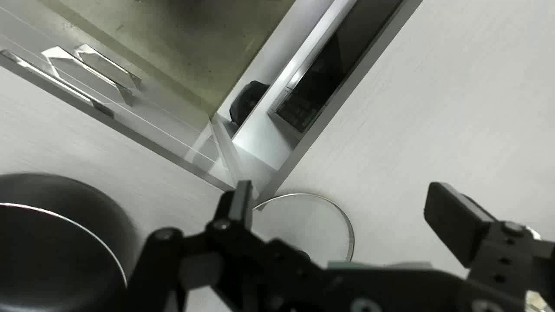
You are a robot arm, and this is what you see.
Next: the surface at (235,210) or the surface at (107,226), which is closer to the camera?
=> surface at (235,210)
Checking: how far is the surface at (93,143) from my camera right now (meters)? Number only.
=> 0.410
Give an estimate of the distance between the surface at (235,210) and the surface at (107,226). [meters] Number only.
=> 0.309
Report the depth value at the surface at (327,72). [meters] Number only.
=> 0.792
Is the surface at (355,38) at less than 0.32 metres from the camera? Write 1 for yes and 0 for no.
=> 0
